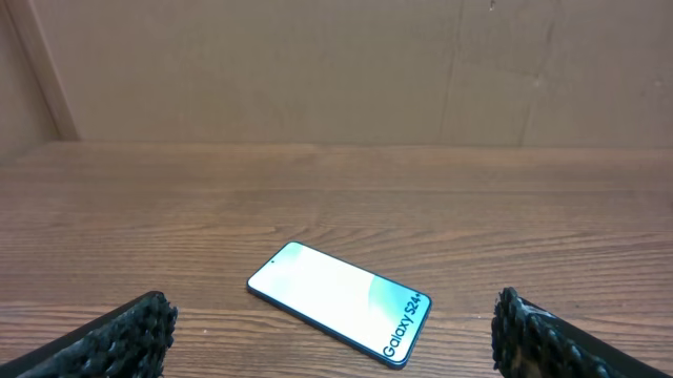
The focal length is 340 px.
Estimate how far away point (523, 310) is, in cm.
8.4
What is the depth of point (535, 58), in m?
0.546
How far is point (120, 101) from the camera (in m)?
0.599
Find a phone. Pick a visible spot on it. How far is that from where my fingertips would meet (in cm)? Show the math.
Where the fingertips would meet: pixel (334, 310), depth ~ 9.5 cm
Phone: pixel (355, 305), depth ~ 29.6 cm
Forward = object depth - fingertip depth = 29.6 - 9.5 = 20.1 cm
Right of the fingertips ~ 1.7 cm
Down from the fingertips ~ 6.6 cm
Total distance = sqrt(forward**2 + right**2 + down**2) = sqrt(20.1**2 + 1.7**2 + 6.6**2) = 21.2 cm
